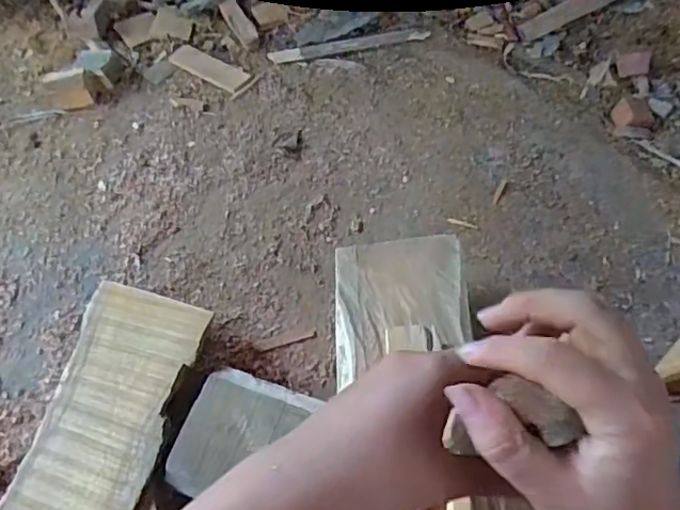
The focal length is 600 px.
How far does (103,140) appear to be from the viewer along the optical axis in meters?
0.870

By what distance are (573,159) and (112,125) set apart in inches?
26.01

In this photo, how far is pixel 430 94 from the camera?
2.955ft

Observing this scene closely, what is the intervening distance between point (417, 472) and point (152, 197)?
0.641m

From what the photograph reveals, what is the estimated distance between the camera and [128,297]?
0.665m

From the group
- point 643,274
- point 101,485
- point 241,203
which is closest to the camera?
point 101,485

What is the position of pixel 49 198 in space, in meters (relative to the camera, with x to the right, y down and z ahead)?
(-0.397, -0.077, 0.817)

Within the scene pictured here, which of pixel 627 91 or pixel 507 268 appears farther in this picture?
pixel 627 91

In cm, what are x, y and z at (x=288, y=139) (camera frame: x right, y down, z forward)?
(-7.4, -16.6, 85.8)

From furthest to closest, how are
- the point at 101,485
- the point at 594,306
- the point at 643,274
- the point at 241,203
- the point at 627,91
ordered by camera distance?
the point at 627,91 > the point at 241,203 > the point at 643,274 > the point at 101,485 > the point at 594,306

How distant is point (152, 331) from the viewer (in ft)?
2.092

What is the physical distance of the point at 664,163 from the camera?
0.804 meters

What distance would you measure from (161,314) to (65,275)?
7.38 inches

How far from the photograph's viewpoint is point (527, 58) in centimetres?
94.5

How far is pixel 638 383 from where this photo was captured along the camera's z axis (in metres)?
0.231

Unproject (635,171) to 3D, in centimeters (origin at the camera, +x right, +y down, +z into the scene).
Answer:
(39.2, -11.1, 79.4)

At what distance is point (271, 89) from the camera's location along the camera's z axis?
36.32 inches

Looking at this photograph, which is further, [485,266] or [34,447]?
[485,266]

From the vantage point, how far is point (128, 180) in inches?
32.47

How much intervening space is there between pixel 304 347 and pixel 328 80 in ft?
1.482

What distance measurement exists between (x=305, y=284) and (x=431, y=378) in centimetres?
46.3

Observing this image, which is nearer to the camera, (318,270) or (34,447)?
(34,447)

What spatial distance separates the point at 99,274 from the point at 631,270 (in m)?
0.646
